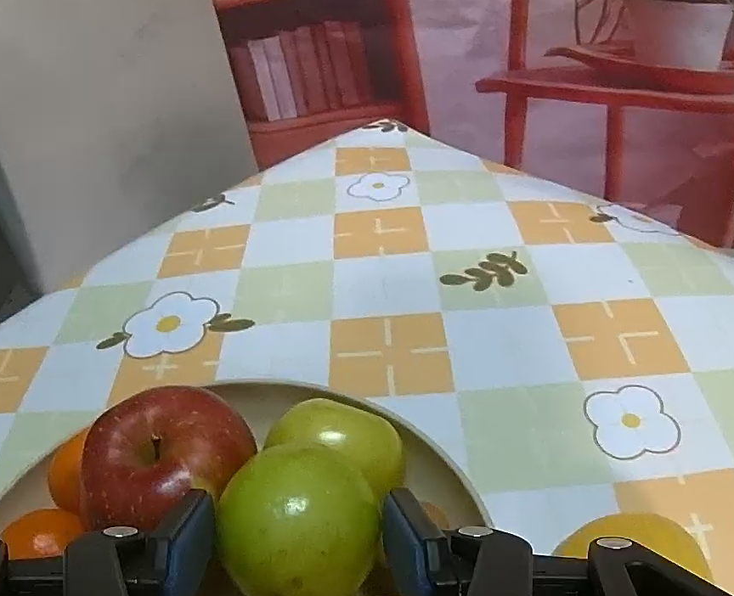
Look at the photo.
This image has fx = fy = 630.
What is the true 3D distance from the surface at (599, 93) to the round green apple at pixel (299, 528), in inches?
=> about 27.0 in
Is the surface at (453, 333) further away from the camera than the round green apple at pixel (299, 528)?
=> yes
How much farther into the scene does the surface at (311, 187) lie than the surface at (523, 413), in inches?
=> about 7.5 in
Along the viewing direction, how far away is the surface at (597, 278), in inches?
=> about 12.7 in
